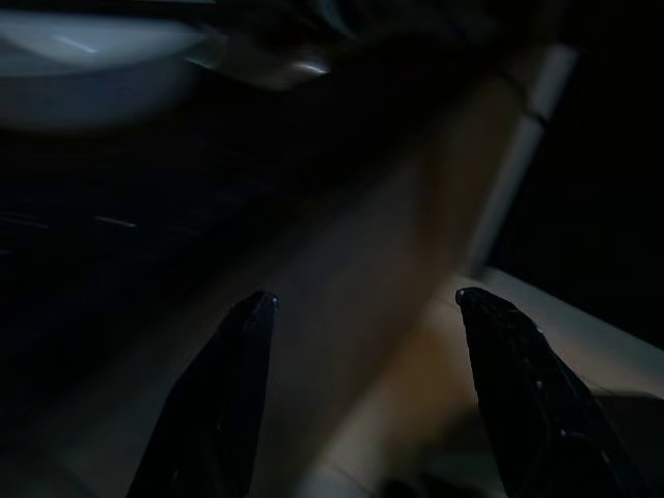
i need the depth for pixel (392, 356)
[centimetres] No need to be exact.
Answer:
about 87 centimetres
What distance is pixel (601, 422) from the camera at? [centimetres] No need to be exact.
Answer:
about 7 centimetres
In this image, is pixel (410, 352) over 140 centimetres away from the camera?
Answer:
no
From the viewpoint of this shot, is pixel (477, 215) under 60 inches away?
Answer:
yes
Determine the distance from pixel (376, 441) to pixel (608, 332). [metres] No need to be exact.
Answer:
about 0.73 metres
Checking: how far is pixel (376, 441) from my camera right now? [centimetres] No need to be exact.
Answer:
about 85 centimetres
